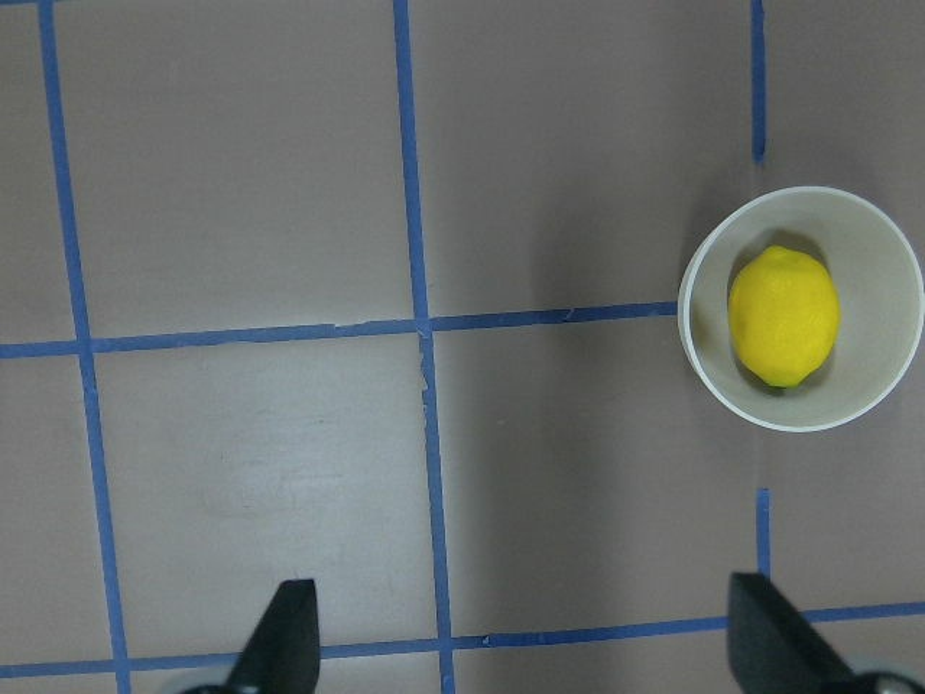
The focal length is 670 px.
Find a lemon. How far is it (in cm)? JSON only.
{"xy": [785, 314], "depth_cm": 43.0}
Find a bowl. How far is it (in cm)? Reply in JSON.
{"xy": [833, 224], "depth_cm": 43.9}
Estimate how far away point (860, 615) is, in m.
0.51
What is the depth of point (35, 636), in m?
0.49
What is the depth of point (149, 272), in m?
0.47
